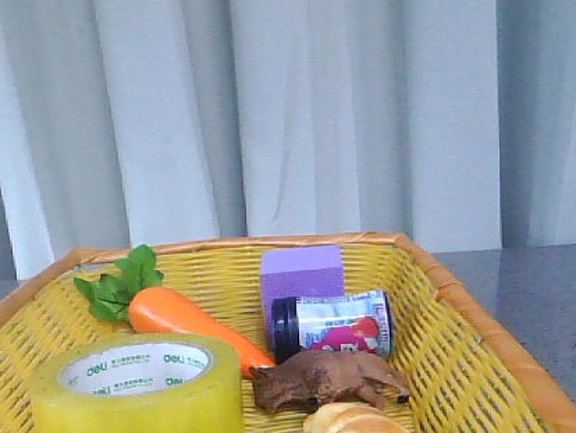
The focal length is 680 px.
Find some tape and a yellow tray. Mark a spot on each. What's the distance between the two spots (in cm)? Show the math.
Tape: at (135, 411), depth ~ 31.2 cm
Yellow tray: at (504, 382), depth ~ 30.6 cm
Difference across the image ~ 16.6 cm
Depth difference = 31.2 - 30.6 = 0.6 cm
Distance = sqrt(difference across the image**2 + depth difference**2) = sqrt(16.6**2 + 0.6**2) = 16.6 cm
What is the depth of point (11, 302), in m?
0.43
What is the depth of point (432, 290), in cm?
44.7
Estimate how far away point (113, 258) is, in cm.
55.8
